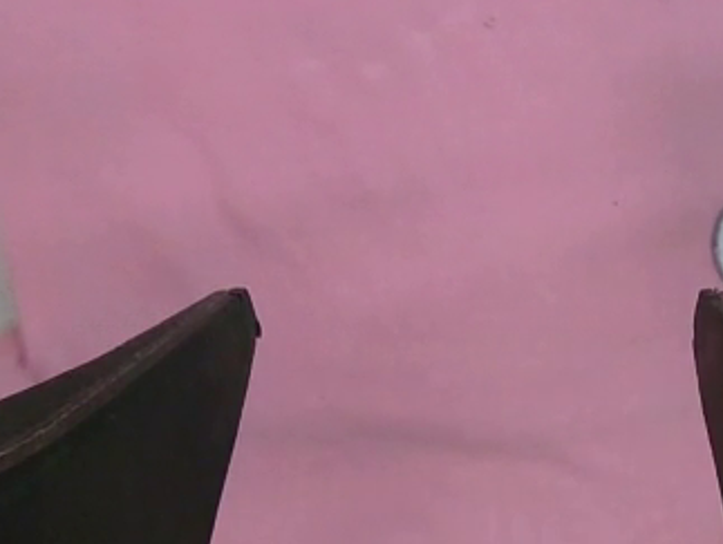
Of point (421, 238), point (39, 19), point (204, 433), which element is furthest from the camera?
point (421, 238)

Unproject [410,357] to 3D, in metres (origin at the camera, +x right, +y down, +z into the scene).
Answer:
(0.018, 0.030, 0.314)

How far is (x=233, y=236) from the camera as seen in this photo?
291 mm

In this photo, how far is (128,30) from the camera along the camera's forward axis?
27.7cm

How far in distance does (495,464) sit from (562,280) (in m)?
0.07

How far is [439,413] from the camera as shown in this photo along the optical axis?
32.0cm

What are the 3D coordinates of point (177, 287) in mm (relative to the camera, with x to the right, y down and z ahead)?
(-56, 4, 286)

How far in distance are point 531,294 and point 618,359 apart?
1.94 inches

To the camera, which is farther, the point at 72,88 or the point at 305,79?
the point at 305,79

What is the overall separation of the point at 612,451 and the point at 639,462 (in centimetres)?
1.5

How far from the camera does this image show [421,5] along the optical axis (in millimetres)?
310

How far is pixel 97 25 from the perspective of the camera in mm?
274

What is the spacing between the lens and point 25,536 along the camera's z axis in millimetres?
89

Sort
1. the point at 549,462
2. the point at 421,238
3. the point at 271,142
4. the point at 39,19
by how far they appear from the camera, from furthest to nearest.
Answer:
the point at 549,462 > the point at 421,238 > the point at 271,142 > the point at 39,19

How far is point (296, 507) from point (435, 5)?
0.18m

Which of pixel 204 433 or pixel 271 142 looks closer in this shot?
pixel 204 433

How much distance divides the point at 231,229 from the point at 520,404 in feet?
0.41

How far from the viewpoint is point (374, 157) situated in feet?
1.00

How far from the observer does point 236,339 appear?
0.15 meters

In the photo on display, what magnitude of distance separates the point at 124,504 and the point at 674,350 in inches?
11.52

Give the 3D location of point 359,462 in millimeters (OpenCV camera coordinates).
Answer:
(0, 65, 310)

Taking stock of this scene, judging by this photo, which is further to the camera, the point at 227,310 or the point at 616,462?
the point at 616,462

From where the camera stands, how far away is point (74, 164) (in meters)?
0.27
